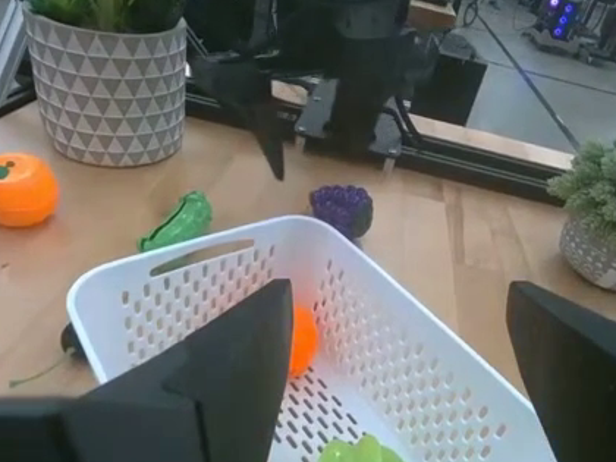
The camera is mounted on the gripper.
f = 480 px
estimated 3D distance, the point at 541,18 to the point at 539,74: 0.812 m.
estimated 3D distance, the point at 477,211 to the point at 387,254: 0.155 m.
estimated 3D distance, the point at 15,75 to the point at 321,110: 0.344 m.
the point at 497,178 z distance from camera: 0.563 m.
